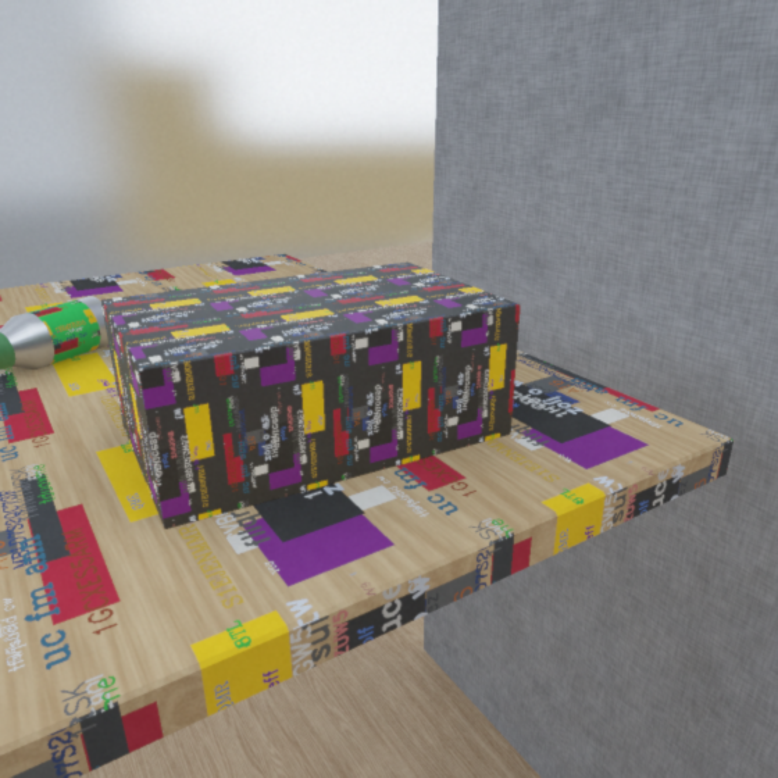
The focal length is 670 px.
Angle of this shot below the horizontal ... 23°
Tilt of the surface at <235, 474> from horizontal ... 90°
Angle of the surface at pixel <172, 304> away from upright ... 90°
